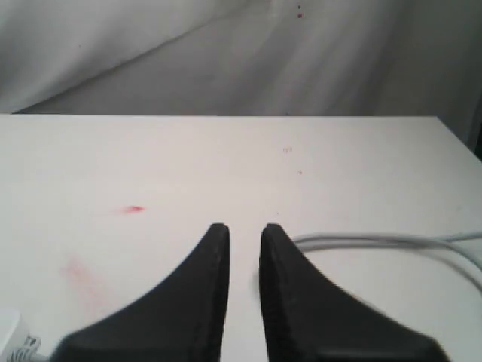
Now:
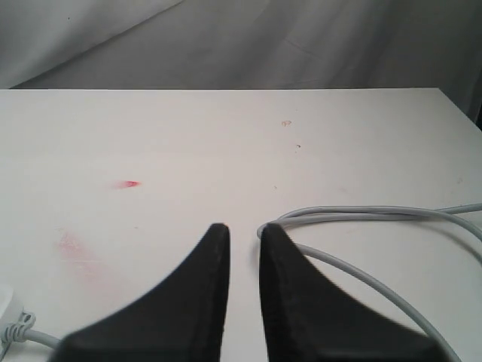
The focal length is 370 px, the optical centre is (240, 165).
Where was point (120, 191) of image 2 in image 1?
[124, 216]
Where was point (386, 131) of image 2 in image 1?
[386, 159]
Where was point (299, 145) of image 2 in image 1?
[300, 172]
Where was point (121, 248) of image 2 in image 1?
[125, 273]
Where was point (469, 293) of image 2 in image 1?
[469, 322]
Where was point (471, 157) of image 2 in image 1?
[469, 185]
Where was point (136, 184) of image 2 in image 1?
[140, 209]
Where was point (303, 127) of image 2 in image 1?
[304, 154]
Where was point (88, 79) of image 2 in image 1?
[95, 105]
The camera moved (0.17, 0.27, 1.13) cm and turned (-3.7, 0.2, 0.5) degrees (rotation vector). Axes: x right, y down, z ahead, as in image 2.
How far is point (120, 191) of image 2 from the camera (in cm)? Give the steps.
In image 1: (124, 216)
Lens distortion: small
With the camera's turn undone = (124, 216) rotated by (3.7, -0.2, -0.5) degrees = (124, 193)
Parallax in x = 124 − 120 = 4 px, too small to triangulate
Depth ≈ 42.7 cm
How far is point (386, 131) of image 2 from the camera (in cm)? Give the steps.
In image 1: (386, 159)
Lens distortion: small
With the camera's turn undone = (386, 159) rotated by (3.7, -0.2, -0.5) degrees = (385, 134)
Parallax in y = 134 − 131 = 3 px, too small to triangulate
Depth ≈ 54.0 cm
